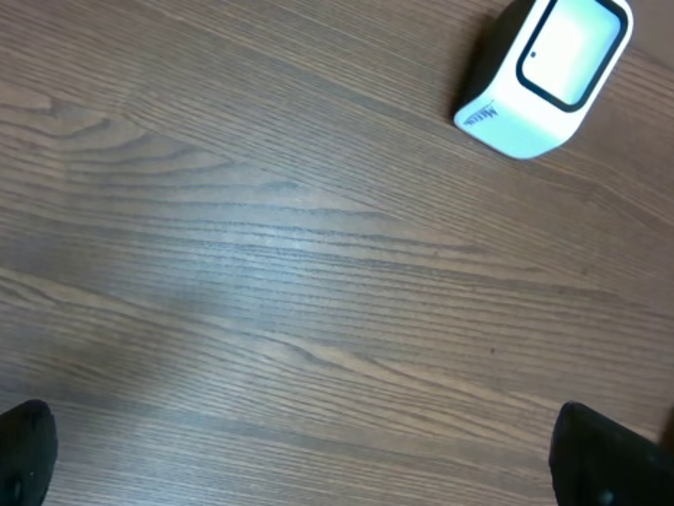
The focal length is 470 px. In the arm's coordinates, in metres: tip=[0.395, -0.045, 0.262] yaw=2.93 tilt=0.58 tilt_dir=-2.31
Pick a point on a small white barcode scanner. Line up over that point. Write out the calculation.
Small white barcode scanner: pixel (554, 44)
Going straight down, the gripper lands at: (185, 318)
Offset right in the picture ≈ 0.269 m
Offset up in the picture ≈ 0.214 m
Picture right, in the arm's axes = (cos(yaw), sin(yaw)) = (cos(2.93), sin(2.93)) = (-0.978, 0.210)
Picture up, in the arm's axes = (-sin(yaw), cos(yaw)) = (-0.210, -0.978)
Move = offset right × picture right + offset up × picture up = 0.269 × (-0.978, 0.210) + 0.214 × (-0.210, -0.978) = (-0.308, -0.153) m
New position = tip + move = (0.395, -0.045) + (-0.308, -0.153) = (0.087, -0.198) m
Distance to move = √((-0.308)² + (-0.153)²) = 0.344 m
Lined up before moving (within 0.02 m)? 0.344 ≥ 0.02, so no
